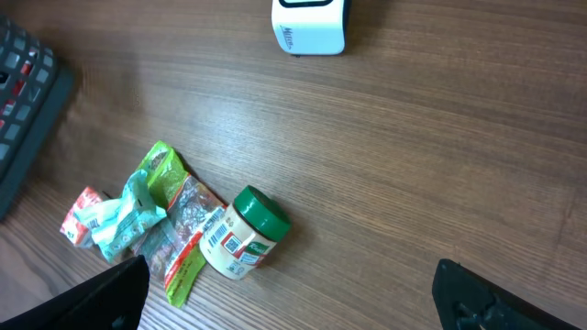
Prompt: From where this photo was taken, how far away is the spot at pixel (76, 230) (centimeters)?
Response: The camera is 40.6 centimeters from the spot at pixel (76, 230).

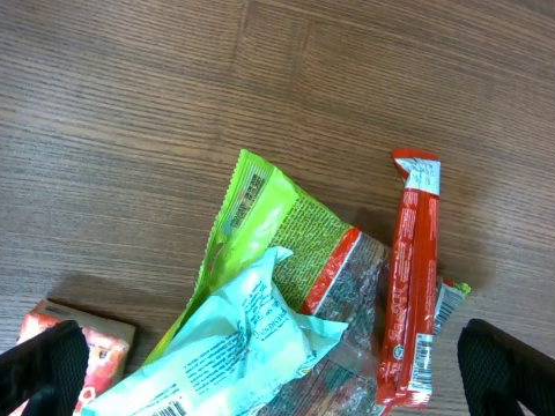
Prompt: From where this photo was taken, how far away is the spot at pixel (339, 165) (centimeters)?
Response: The camera is 23.4 centimeters from the spot at pixel (339, 165).

